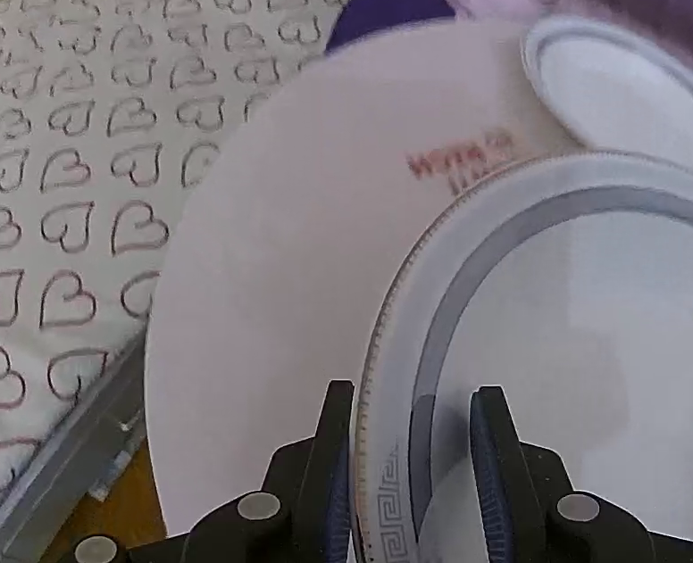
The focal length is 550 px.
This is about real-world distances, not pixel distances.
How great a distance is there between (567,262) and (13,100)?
109.6 cm

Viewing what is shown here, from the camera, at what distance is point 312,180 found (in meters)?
0.33

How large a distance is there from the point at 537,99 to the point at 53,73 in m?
0.95

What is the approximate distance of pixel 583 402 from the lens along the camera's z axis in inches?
5.84

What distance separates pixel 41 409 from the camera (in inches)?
26.39

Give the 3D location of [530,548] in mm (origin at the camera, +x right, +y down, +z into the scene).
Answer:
(26, 40, 75)

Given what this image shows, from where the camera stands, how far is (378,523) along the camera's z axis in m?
0.10

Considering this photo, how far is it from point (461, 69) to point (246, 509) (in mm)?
404

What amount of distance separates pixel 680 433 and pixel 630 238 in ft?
0.21

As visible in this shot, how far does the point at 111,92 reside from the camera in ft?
3.15

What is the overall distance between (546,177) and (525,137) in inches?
10.22

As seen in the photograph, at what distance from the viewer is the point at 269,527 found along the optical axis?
0.08 metres

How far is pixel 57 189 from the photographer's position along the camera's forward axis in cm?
84.0

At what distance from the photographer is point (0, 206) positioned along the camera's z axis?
0.81 meters

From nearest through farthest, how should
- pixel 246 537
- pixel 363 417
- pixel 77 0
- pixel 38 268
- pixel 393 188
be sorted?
1. pixel 246 537
2. pixel 363 417
3. pixel 393 188
4. pixel 38 268
5. pixel 77 0

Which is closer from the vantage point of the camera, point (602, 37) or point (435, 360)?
point (435, 360)

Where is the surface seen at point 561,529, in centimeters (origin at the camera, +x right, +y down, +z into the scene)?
(3.1, 3.7, 7.6)

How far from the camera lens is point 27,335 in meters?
0.71

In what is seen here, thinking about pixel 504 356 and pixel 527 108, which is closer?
pixel 504 356

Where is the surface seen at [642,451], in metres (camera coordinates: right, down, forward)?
(0.086, 0.052, 0.149)

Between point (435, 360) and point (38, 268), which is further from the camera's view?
point (38, 268)

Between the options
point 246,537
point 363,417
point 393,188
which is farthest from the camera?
point 393,188

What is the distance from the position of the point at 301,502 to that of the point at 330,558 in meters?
0.01
